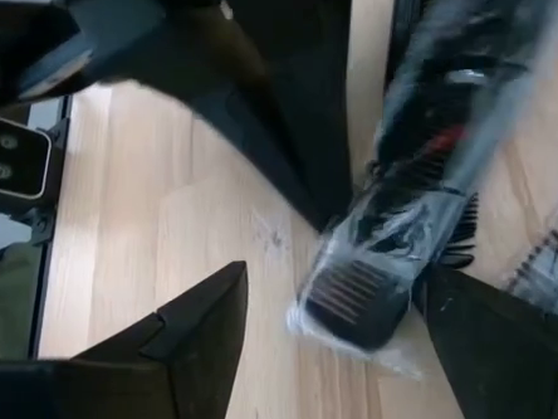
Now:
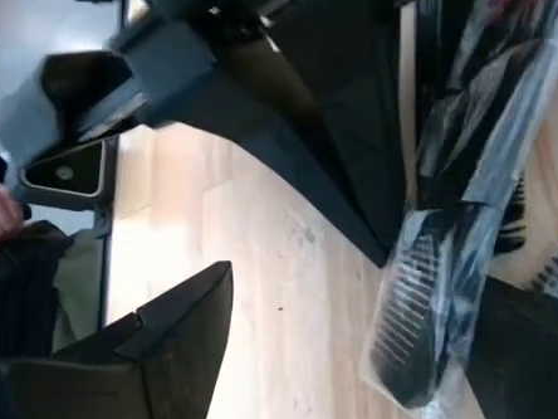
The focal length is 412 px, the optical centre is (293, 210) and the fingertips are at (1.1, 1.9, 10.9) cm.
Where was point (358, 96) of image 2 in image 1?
[305, 72]
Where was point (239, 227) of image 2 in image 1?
[199, 233]
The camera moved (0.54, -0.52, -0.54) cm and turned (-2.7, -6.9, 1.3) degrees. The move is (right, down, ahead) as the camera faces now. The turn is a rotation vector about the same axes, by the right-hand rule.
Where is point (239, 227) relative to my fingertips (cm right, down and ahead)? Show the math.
Same point in image 1: (199, 233)
Lens distortion: small
With the camera's turn undone = (199, 233) rotated by (2.7, 6.9, -1.3) degrees = (250, 215)
Parallax in y = 215 − 227 = -12 px
Pixels from centre = 215 − 210 = 5 px
Depth = (focal length × move down − pixels from centre × move ahead) / parallax = (412 × (-0.52) − 5 × (-0.54)) / (-12) = (-214.24 − (-2.7)) / (-12) = -211.54 / (-12) = 17.6 cm
Right of the camera = (x − centre x) × depth / focal length = (239 − 293) × 17.6 / 412 = -2.3 cm
Down from the camera = (y − centre y) × depth / focal length = (227 − 210) × 17.6 / 412 = 0.7 cm
From the fingertips = (right, down, depth) − fingertips = (-2.3, 0.7, 17.6) − (1.1, 1.9, 10.9) = (-3.4, -1.2, 6.7) cm
If I closed now, would that point be between the fingertips? no
